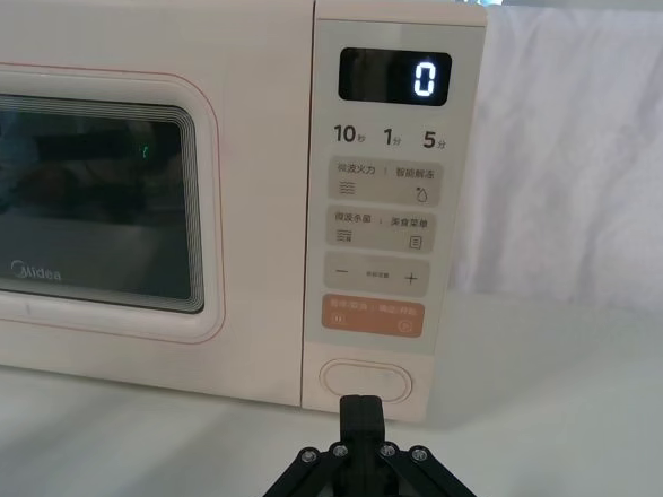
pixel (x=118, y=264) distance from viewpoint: 0.28 meters.
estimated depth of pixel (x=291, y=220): 0.24 meters.
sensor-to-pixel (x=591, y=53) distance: 0.45 meters.
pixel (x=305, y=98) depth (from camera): 0.22 meters.
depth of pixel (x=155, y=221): 0.26 meters.
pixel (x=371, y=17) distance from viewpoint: 0.20 meters.
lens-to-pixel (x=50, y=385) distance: 0.31 meters.
